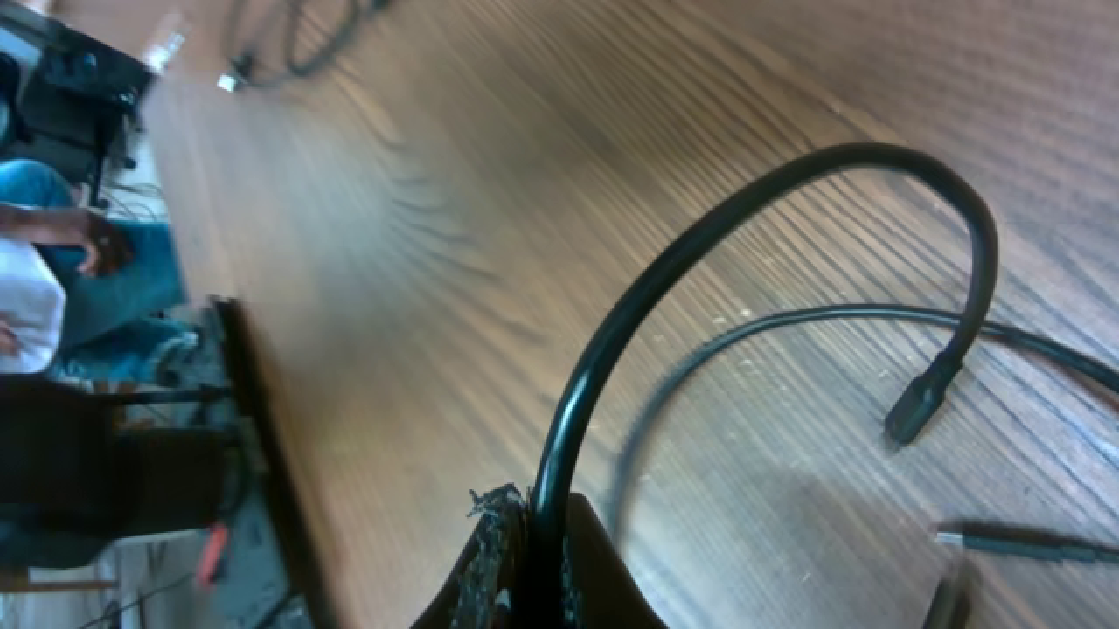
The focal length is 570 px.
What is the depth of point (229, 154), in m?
0.531
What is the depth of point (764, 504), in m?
0.210
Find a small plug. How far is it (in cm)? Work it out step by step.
Position in the image: (918, 402)
Edge pixels: (890, 441), (949, 361)
Size in the image = √((949 − 890)² + (441 − 361)²) = 99 px
Actual size ≈ 3.3 cm
Depth = focal length × actual size / size in the image = 570 × 3.3 / 99 = 19.0 cm
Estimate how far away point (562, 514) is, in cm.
8.1
